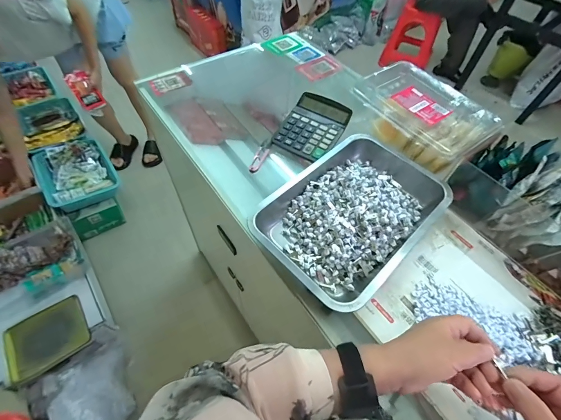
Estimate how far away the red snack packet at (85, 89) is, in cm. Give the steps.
Opposite edges: (73, 72), (98, 109)
True size ~ 18.3 cm
Apparent size = sqrt((98 - 73)**2 + (109 - 72)**2) = 45 px
Focal length ~ 290 px
Depth = focal length * true size / apparent size = 290 * 18.3 / 45 = 117.9 cm
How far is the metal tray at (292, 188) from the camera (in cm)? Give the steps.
Opposite edges: (409, 159), (303, 285)
True size ~ 27.2 cm
Apparent size = sqrt((409 - 303)**2 + (285 - 159)**2) = 165 px
Depth = focal length * true size / apparent size = 290 * 27.2 / 165 = 47.8 cm
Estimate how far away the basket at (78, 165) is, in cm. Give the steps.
Opposite edges: (39, 189), (112, 164)
True size ~ 36.6 cm
Apparent size = sqrt((112 - 39)**2 + (189 - 164)**2) = 77 px
Depth = focal length * true size / apparent size = 290 * 36.6 / 77 = 137.8 cm
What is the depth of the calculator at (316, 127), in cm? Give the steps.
Opposite edges: (327, 97), (297, 156)
True size ~ 13.5 cm
Apparent size = sqrt((327 - 297)**2 + (156 - 97)**2) = 66 px
Depth = focal length * true size / apparent size = 290 * 13.5 / 66 = 59.3 cm
